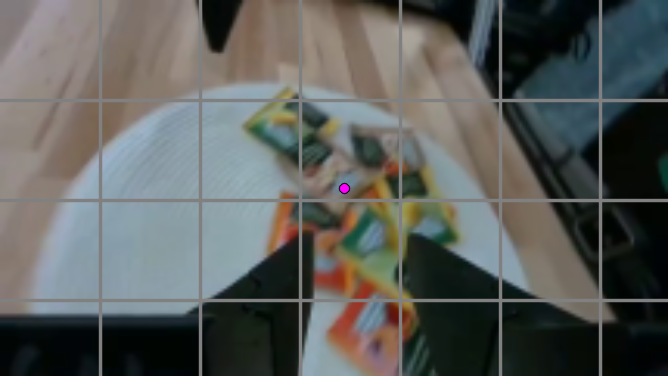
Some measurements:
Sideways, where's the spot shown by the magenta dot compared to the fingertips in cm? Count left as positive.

+0.4

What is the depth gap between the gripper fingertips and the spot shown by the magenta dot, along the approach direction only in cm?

18.2

